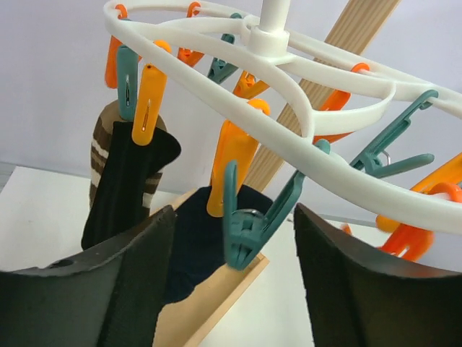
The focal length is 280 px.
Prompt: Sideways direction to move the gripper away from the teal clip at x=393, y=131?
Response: left

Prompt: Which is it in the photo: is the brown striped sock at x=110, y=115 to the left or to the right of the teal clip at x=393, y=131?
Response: left

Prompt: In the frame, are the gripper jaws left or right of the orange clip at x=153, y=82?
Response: right

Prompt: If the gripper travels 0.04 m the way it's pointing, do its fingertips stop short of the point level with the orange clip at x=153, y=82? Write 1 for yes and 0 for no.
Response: 1

